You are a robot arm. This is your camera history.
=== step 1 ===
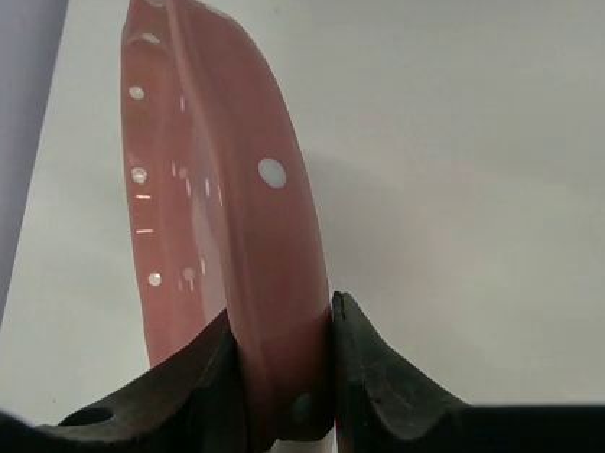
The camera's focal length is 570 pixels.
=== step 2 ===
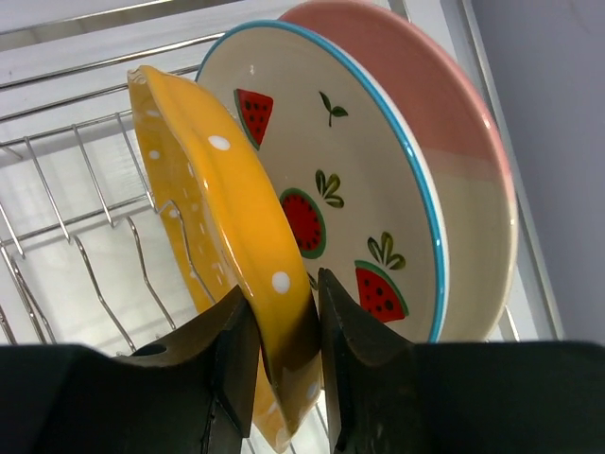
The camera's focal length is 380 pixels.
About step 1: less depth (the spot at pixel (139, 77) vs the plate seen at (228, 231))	the plate seen at (228, 231)
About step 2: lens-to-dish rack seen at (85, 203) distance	279 millimetres
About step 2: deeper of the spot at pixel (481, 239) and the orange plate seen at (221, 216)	the spot at pixel (481, 239)
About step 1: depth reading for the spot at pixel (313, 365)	124 millimetres
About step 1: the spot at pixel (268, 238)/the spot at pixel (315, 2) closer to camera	the spot at pixel (268, 238)
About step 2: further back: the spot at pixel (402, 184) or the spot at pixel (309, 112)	the spot at pixel (309, 112)
